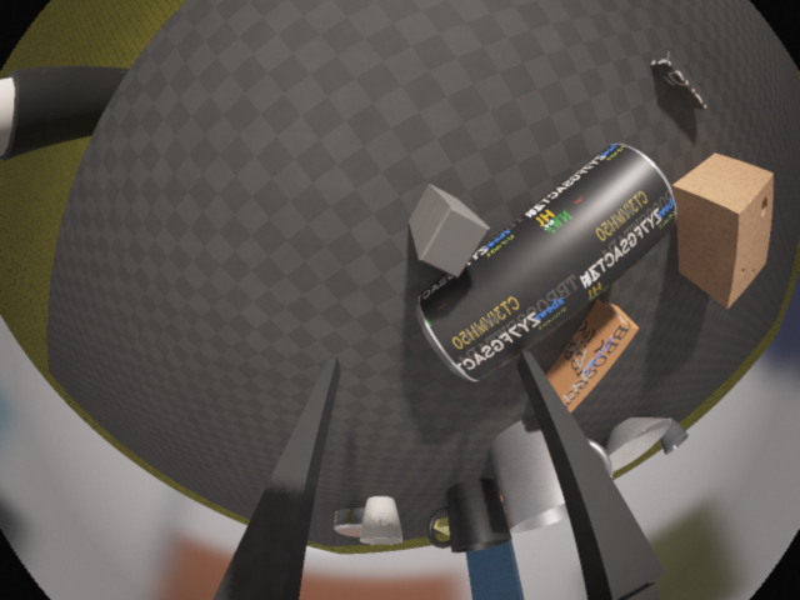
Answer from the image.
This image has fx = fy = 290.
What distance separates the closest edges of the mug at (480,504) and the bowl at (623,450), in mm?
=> 127
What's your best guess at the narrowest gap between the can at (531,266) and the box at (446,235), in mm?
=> 11
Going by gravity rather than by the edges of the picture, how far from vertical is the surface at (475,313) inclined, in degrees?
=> 48
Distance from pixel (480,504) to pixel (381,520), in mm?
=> 123
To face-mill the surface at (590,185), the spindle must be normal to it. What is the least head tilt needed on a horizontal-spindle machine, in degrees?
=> 19
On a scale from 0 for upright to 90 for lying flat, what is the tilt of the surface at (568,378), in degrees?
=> 1
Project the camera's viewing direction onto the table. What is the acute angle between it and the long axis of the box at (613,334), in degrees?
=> 21
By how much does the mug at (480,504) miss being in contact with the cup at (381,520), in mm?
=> 36
